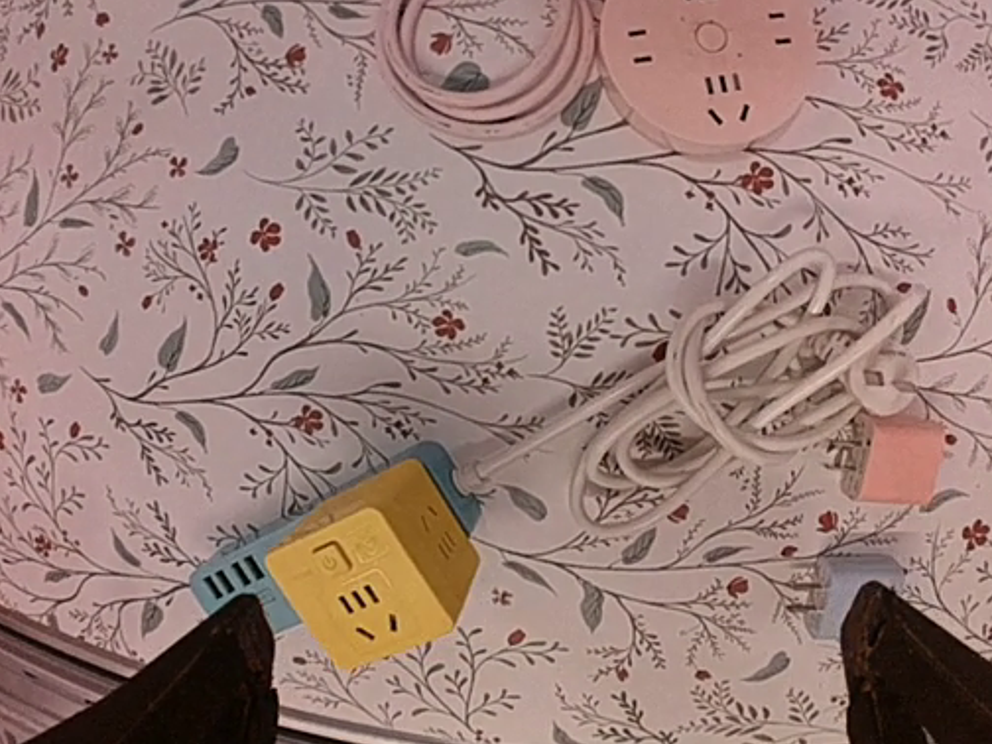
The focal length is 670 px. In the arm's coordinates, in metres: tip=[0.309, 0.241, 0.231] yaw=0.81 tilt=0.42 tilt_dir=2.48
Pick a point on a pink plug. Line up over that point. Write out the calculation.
Pink plug: at (894, 461)
Spot straight below the gripper: (576, 396)
Error right in the picture: about 0.152 m
Error up in the picture: about -0.033 m
Picture right, in the arm's axes = (cos(yaw), sin(yaw)) = (cos(0.81), sin(0.81)) = (0.689, 0.724)
Picture up, in the arm's axes = (-sin(yaw), cos(yaw)) = (-0.724, 0.689)
Move = error right * picture right + error up * picture up = 0.152 * (0.689, 0.724) + (-0.033) * (-0.724, 0.689) = (0.129, 0.087) m
New position = tip + move = (0.309, 0.241) + (0.129, 0.087) = (0.438, 0.328) m
Distance to move = sqrt(0.129^2 + 0.087^2) = 0.156 m
Lined up already (within 0.02 m)? 0.156 >= 0.02, so no
